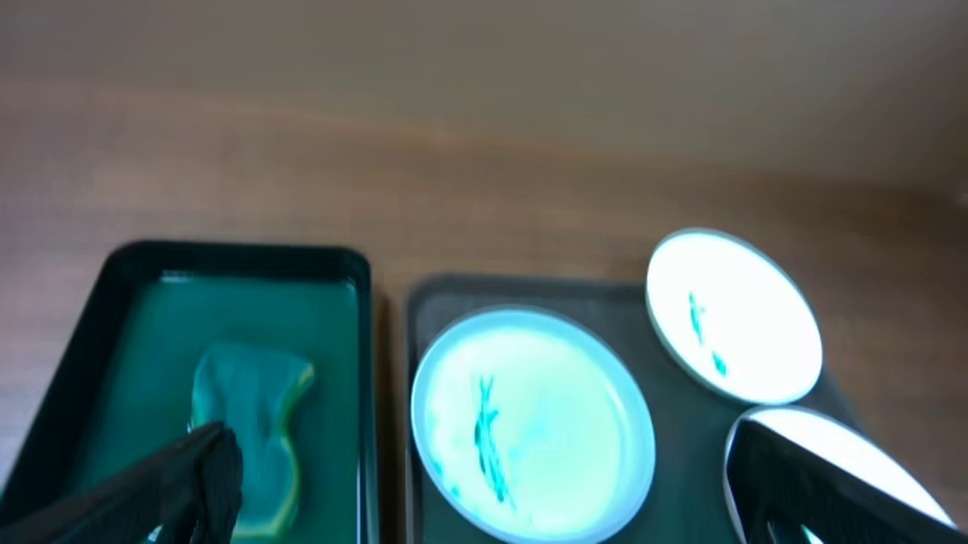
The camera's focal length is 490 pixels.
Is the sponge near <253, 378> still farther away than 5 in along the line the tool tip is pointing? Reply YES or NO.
YES
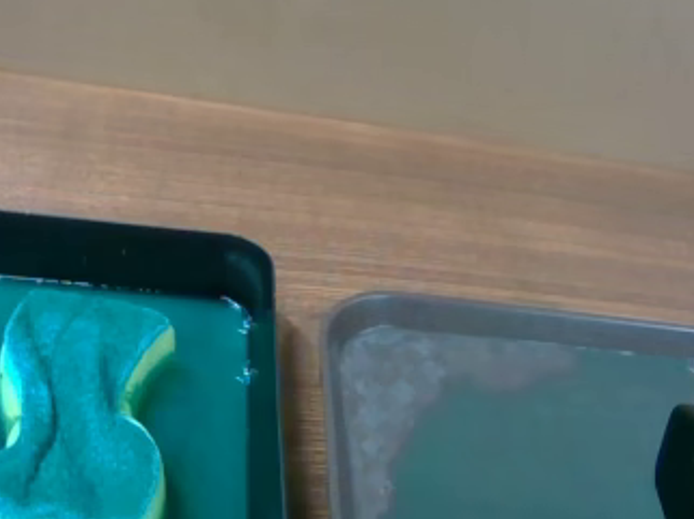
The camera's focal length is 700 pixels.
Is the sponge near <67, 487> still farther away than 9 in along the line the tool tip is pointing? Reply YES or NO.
NO
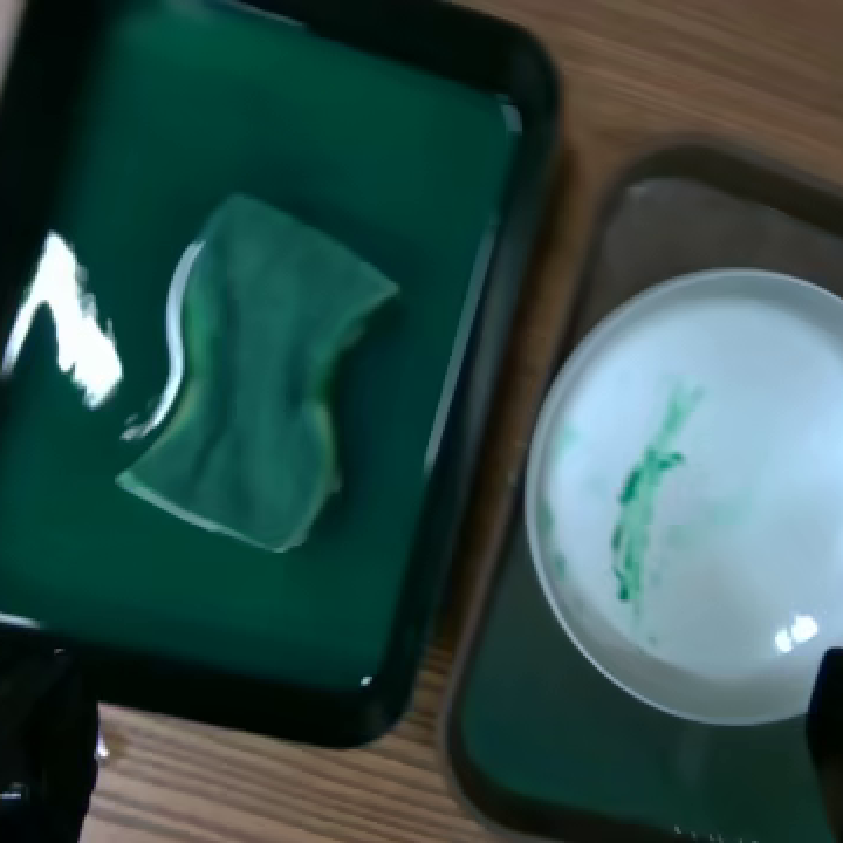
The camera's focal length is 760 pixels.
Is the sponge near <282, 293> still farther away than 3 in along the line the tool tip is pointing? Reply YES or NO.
YES
